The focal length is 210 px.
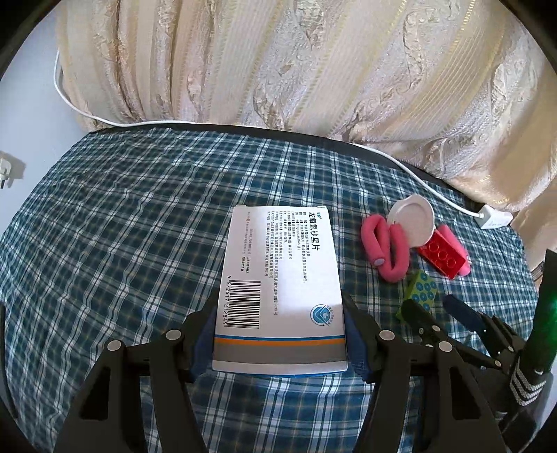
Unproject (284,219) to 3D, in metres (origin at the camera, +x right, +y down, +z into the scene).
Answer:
(0.003, -0.011, 0.132)

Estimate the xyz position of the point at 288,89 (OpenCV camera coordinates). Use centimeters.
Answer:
(1.5, -24.2, 29.5)

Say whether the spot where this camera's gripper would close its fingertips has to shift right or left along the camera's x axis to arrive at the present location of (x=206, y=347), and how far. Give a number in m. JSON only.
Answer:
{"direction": "left", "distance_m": 0.031}

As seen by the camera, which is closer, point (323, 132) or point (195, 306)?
point (195, 306)

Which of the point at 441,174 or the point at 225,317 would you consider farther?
the point at 441,174

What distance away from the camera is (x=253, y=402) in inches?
4.64

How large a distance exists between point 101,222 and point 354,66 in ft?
1.356

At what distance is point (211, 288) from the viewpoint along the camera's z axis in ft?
0.562

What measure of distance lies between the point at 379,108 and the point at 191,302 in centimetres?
37.6

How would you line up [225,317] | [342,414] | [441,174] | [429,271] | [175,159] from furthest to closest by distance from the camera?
[441,174], [175,159], [429,271], [342,414], [225,317]

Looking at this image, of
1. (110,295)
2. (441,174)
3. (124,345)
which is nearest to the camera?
(124,345)

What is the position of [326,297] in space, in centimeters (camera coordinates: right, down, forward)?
(2.4, 3.1, 10.4)

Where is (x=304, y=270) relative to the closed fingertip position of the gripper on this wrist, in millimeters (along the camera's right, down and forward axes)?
(14, -17, -19)

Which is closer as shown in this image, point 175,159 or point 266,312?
point 266,312

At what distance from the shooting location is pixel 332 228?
0.744 ft

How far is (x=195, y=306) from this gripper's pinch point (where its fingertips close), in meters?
0.078

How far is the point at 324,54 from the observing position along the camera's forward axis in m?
0.234

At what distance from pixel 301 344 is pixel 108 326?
167 mm

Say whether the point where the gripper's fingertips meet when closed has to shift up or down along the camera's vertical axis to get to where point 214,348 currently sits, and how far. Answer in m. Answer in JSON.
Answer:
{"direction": "down", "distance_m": 0.018}

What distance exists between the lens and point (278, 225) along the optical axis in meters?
0.128

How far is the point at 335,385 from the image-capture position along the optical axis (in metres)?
0.130

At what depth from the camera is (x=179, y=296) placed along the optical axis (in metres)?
0.163

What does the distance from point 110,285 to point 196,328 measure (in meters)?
0.144

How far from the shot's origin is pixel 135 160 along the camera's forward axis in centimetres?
27.2

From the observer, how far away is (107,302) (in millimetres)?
143

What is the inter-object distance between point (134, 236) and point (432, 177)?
50.0cm

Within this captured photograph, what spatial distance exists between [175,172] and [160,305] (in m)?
0.184
